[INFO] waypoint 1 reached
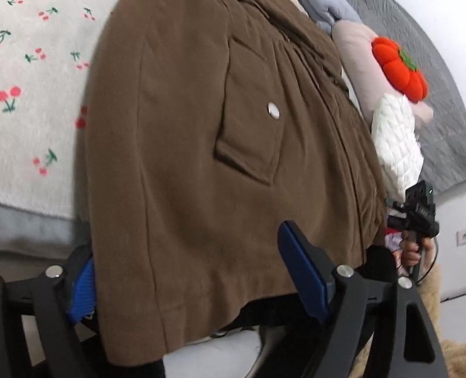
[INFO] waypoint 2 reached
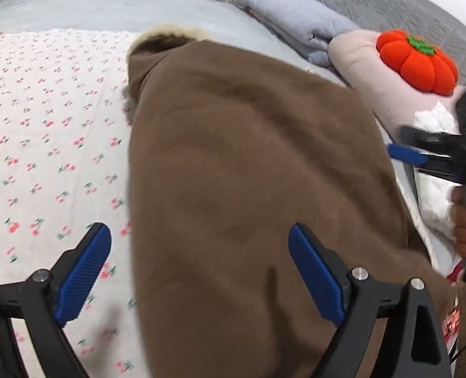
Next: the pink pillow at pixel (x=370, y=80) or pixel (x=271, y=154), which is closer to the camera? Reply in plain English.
Pixel (x=271, y=154) is closest.
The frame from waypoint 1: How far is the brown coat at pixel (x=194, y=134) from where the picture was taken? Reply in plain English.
5.6 in, roughly.
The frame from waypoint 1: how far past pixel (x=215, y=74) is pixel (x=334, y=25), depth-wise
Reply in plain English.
Around 26.9 in deeper.
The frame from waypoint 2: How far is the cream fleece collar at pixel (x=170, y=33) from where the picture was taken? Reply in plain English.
9.9 in, roughly.
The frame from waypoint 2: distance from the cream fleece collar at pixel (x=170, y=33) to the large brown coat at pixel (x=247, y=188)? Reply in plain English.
Close to 9.4 in.
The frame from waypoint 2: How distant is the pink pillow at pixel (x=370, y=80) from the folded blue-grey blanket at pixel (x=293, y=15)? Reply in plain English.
It's about 19.3 in.
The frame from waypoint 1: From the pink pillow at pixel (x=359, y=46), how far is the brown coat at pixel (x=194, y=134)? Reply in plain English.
About 42.1 in.
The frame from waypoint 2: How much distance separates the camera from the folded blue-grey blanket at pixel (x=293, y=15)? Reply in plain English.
32.4 in or so.
